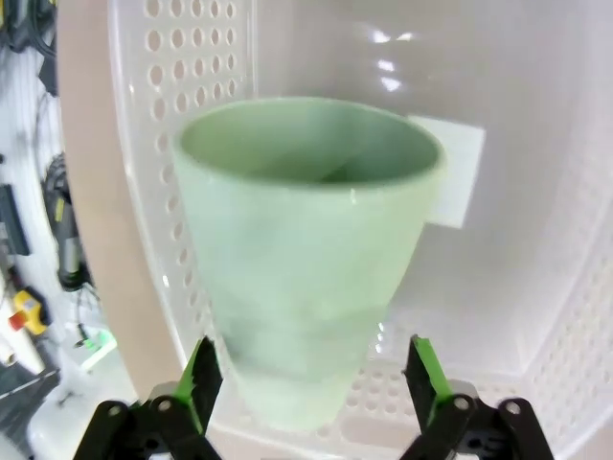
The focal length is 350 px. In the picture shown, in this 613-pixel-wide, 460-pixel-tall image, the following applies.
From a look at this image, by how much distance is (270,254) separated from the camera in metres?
0.08

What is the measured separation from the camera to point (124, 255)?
24.8 centimetres

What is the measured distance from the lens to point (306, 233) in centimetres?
7.8

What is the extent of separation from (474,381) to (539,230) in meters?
0.12

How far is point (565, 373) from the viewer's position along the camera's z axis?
0.18 meters

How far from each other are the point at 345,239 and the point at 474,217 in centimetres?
11.2

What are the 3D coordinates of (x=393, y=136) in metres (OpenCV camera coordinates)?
(0.033, -0.042, 0.129)

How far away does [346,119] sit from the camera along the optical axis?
0.13 m

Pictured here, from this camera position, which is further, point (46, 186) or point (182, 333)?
point (46, 186)

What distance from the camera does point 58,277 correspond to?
17.91 inches

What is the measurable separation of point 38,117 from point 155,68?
50.0cm

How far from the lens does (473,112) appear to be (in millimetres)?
141

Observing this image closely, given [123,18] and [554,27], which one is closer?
[123,18]

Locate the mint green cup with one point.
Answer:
(302,249)

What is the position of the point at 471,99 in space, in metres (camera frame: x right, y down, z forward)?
(0.075, -0.067, 0.138)

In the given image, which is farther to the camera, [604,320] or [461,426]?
[604,320]

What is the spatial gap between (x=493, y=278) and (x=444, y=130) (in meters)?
0.09

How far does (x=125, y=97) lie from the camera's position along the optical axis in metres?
0.09
